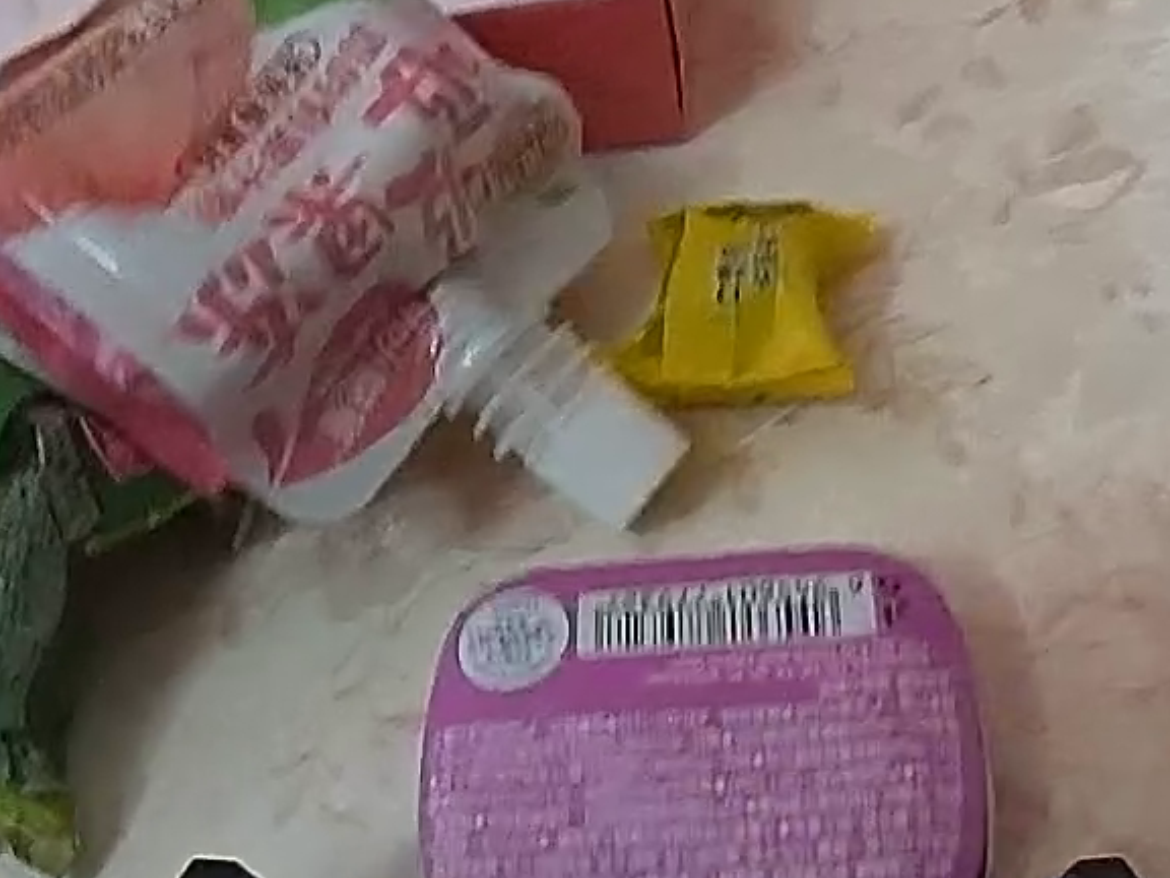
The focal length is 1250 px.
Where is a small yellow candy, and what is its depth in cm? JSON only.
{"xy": [742, 301], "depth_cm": 15.7}
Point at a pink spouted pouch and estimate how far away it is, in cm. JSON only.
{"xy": [295, 240], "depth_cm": 13.2}
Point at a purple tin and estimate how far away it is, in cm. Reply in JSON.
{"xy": [701, 769], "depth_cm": 11.9}
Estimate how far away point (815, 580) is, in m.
0.130
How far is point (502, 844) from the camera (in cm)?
11.8
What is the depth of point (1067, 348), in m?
0.166
